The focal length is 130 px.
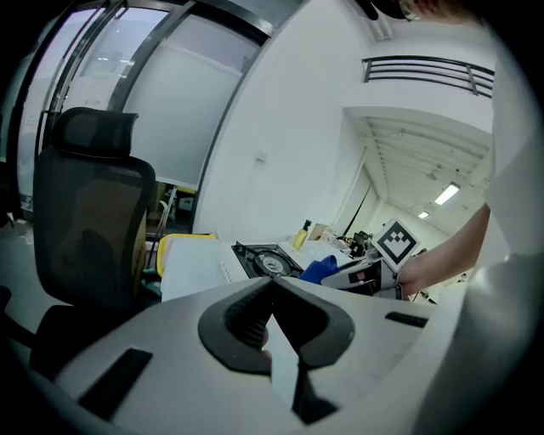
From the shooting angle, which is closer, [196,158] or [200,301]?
[200,301]

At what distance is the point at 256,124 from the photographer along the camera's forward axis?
0.90 metres

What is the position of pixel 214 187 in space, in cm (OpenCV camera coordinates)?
(-44.0, -22.3, 94.7)

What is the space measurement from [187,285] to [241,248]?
19.3 cm

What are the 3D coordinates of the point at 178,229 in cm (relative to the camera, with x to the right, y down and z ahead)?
(-126.0, 19.3, 152.0)

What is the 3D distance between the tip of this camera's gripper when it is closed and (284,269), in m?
0.31

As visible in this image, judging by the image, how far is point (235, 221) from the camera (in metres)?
1.18

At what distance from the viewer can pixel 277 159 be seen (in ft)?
3.75

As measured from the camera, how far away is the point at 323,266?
0.798 feet

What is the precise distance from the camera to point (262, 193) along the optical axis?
3.991ft

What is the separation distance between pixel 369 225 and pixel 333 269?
229.32 inches

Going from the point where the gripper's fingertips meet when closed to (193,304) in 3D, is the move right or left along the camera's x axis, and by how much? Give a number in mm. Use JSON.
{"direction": "left", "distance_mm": 54}

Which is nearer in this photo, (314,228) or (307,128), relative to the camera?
(307,128)

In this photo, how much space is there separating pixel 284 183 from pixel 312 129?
0.68 meters

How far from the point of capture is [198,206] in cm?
105.7

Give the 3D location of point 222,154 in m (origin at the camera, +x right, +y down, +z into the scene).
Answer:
(-0.362, -0.461, 0.872)

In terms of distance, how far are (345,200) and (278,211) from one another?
1597mm

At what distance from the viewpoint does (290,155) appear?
1.20 meters

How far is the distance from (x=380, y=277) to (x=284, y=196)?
1255 millimetres

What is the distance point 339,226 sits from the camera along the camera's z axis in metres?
3.05

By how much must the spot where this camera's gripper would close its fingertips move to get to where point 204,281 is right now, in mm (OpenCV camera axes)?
(-197, 135, 208)

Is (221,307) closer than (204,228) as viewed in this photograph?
Yes

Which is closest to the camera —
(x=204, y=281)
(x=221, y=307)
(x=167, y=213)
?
(x=221, y=307)

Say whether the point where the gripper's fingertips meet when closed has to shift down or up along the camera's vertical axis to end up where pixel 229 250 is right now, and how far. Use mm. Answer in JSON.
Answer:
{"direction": "down", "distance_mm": 54}

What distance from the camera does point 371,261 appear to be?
184mm

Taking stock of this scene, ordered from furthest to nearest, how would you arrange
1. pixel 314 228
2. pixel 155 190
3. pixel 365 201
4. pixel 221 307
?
pixel 365 201
pixel 314 228
pixel 155 190
pixel 221 307

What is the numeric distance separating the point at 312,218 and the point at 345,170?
1001 millimetres
